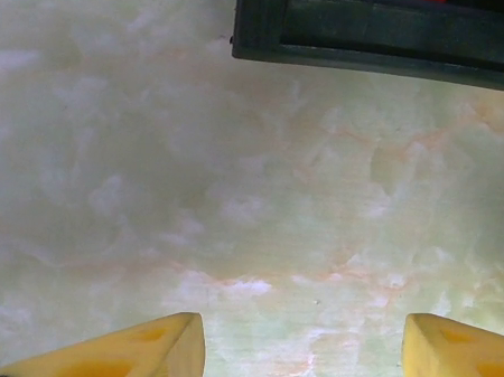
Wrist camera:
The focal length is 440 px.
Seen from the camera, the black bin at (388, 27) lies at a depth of 14.6 cm.
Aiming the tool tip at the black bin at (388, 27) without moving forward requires 2.7 cm to the right and 4.3 cm up.
